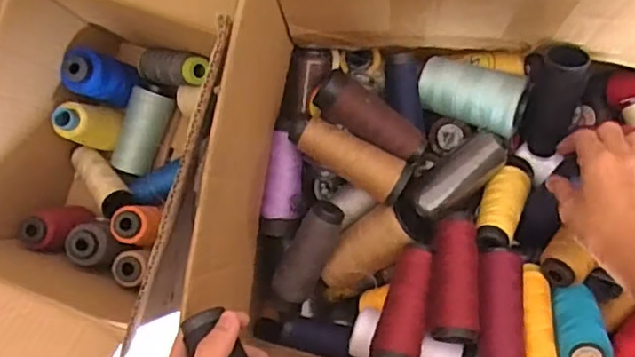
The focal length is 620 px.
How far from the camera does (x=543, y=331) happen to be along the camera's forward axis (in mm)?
542

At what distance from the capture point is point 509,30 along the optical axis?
0.562 m

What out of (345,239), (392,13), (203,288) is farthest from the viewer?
(345,239)

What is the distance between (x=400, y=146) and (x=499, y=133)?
0.106 metres

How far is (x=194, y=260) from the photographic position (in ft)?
1.506

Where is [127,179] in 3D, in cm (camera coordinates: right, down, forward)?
(-23.2, 0.2, 75.8)

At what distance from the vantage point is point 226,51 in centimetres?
45.9

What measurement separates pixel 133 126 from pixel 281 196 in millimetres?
236

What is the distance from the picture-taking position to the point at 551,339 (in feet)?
1.760

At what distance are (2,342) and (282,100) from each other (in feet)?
1.105

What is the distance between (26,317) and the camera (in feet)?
1.780

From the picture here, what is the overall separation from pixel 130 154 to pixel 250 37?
1.050 ft

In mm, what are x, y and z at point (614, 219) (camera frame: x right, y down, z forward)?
(224, 31, 460)

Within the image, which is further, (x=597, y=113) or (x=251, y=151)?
(x=597, y=113)

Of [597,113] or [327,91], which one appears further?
[597,113]

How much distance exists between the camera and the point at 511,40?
0.585m

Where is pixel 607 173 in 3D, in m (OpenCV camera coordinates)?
(0.227, -0.004, 0.475)

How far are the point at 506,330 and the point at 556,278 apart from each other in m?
0.075

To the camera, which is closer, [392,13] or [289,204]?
[392,13]

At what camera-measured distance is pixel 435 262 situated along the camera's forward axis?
1.847ft

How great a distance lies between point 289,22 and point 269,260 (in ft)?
0.870

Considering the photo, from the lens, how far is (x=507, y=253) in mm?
556

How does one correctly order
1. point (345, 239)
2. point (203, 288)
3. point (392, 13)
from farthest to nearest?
point (345, 239) > point (392, 13) > point (203, 288)
